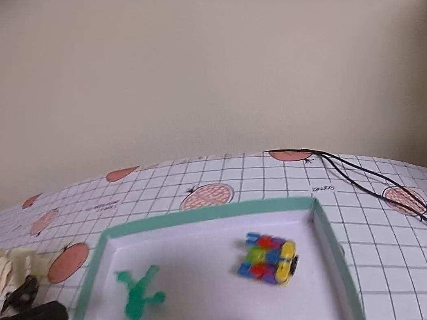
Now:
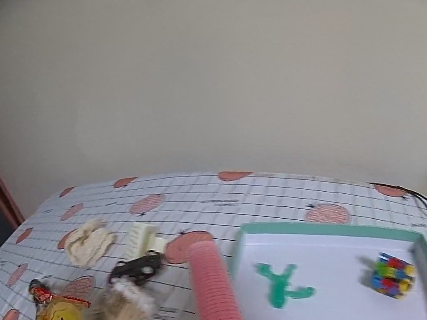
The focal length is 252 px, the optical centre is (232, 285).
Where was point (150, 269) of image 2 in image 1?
[27, 296]
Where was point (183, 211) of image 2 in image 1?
[70, 224]
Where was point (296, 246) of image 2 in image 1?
[163, 241]
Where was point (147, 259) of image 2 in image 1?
[25, 286]
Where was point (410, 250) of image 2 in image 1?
[308, 220]
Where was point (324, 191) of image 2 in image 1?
[210, 171]
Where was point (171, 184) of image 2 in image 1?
[66, 196]
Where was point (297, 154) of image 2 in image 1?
[184, 137]
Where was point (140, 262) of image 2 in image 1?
[21, 290]
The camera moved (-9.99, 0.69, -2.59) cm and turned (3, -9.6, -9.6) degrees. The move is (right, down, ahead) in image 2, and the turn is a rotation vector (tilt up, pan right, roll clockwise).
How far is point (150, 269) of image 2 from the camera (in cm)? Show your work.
In image 1: (27, 296)
Lens distortion: too large to triangulate
Estimated depth ≈ 27.4 cm
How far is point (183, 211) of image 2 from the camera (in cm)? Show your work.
In image 1: (70, 224)
Lens distortion: too large to triangulate
Estimated depth ≈ 40.2 cm
